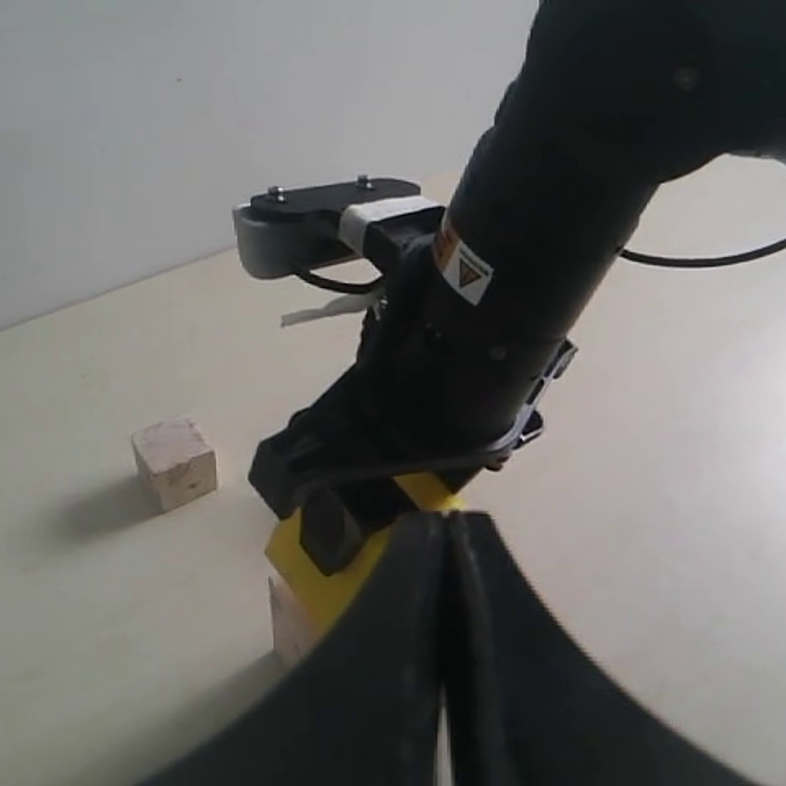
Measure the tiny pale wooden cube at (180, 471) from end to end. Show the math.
Real size ≈ 5.4 cm
Opposite edges: (159, 423), (192, 499)
Size in pixels = sqrt((192 - 159)^2 + (499 - 423)^2) = 83 px
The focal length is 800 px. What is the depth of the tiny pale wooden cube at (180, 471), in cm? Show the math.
Depth = focal length * real size / size in pixels = 800 * 5.4 / 83 = 52.0 cm
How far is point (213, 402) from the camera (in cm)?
60.0
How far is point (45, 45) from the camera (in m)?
0.533
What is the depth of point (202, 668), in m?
0.456
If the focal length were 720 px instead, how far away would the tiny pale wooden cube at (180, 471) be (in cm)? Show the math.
Depth = focal length * real size / size in pixels = 720 * 5.4 / 83 = 46.8 cm
